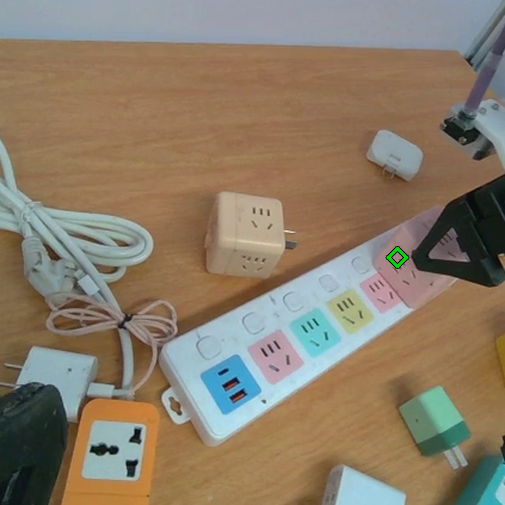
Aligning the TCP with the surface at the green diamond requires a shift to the right.
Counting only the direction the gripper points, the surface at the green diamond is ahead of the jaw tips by 30 cm.
